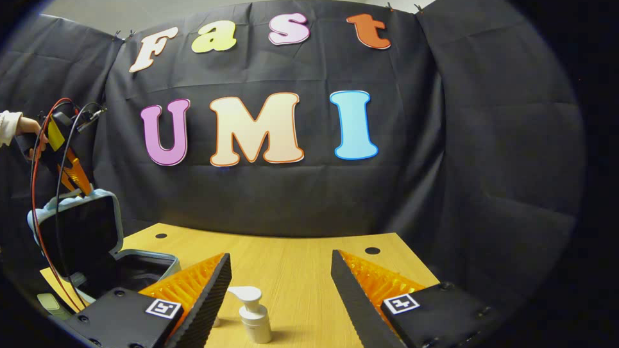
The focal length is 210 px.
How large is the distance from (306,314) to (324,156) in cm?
62.6

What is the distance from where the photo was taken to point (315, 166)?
2.634 feet

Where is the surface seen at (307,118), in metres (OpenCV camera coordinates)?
(-0.004, -0.253, 0.809)

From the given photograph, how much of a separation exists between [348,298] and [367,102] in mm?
863

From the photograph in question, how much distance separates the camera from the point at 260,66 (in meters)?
0.810

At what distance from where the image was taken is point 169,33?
0.771 meters

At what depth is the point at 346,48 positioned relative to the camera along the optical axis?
32.69 inches

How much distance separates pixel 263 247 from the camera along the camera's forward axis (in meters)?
0.743

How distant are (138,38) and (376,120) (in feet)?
5.567

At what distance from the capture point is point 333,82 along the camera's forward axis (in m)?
0.822

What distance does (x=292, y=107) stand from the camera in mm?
809

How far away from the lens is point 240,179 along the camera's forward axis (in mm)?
791

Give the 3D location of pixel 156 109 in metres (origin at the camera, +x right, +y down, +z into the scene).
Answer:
(-0.714, -0.345, 0.730)

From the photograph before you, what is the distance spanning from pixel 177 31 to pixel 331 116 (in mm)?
1157

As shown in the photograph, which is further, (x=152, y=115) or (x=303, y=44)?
(x=303, y=44)

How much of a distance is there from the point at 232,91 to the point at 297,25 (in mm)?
565

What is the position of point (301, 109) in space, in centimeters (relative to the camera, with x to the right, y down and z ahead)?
(-2.6, -30.2, 81.1)

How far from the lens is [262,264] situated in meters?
0.622

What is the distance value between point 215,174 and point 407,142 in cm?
82.9
